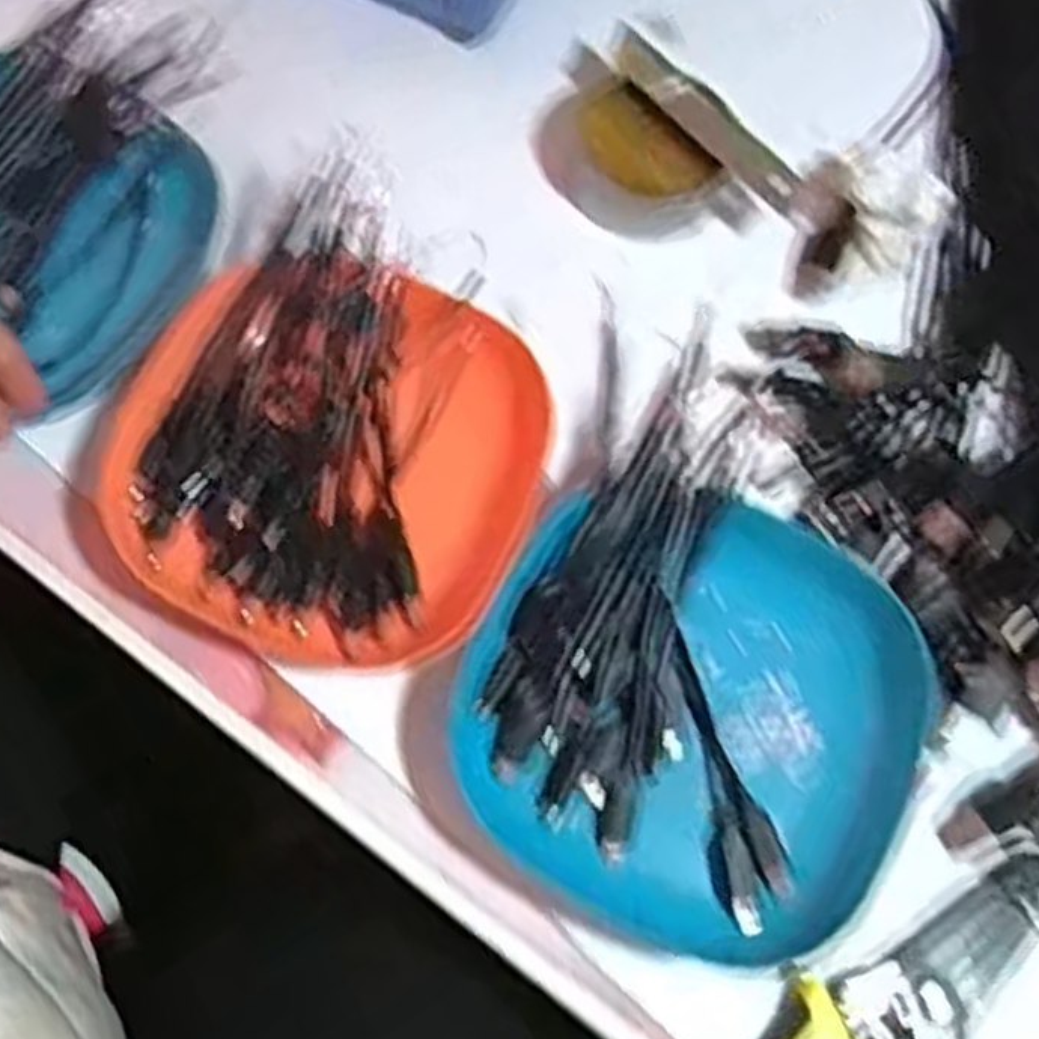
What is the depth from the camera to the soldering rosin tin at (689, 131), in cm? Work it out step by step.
Opposite edges: (584, 43), (793, 219)
Physical size parallel to the image plane ≈ 10.8 cm
Apparent size = √((793 - 584)² + (219 - 43)²) = 273 px
Focal length ≈ 1170 px
Depth = focal length · physical size / apparent size = 1170 · 10.8 / 273 = 46.3 cm
